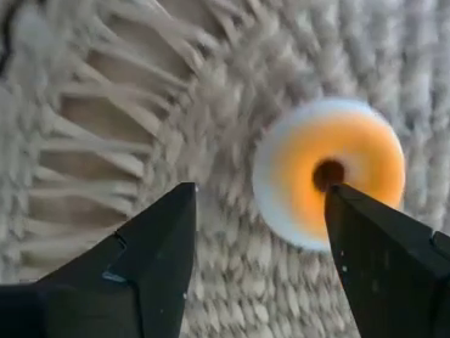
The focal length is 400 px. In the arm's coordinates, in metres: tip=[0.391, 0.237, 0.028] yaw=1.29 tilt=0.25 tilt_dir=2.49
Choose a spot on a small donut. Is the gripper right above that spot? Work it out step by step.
Small donut: at (332, 145)
Spot straight below the gripper: (264, 194)
Gap right in the image ≈ 0.021 m
Gap up in the image ≈ 0.014 m
Image right, in the arm's axes = (cos(yaw), sin(yaw)) = (cos(1.29), sin(1.29)) = (0.277, 0.961)
Image up, in the arm's axes = (-sin(yaw), cos(yaw)) = (-0.961, 0.277)
Move = gap right × image right + gap up × image up = 0.021 × (0.277, 0.961) + 0.014 × (-0.961, 0.277) = (-0.008, 0.024) m
New position = tip + move = (0.391, 0.237) + (-0.008, 0.024) = (0.383, 0.261) m
Length of the move = √((-0.008)² + 0.024²) = 0.025 m
Lined up (within 0.02 m)? 0.025 ≥ 0.02, so no
